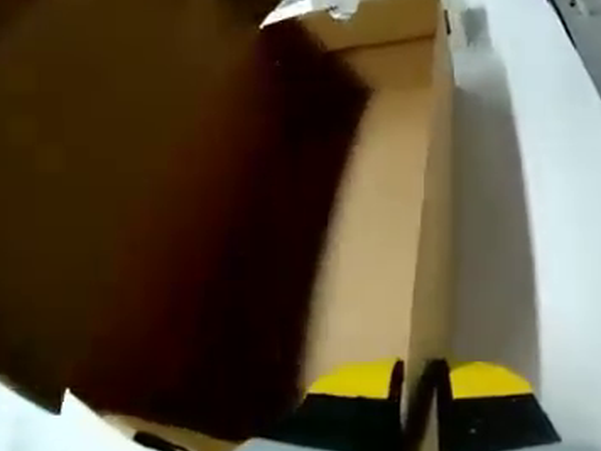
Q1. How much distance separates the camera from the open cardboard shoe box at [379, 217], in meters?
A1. 0.209 m.

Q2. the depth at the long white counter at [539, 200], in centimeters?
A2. 16.9 cm.

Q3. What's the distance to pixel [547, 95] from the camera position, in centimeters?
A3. 20.7 cm.

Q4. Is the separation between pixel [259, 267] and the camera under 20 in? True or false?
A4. True.

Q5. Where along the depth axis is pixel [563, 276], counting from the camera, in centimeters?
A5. 13.9 cm.

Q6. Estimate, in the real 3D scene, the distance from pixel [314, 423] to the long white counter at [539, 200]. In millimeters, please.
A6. 174 mm.

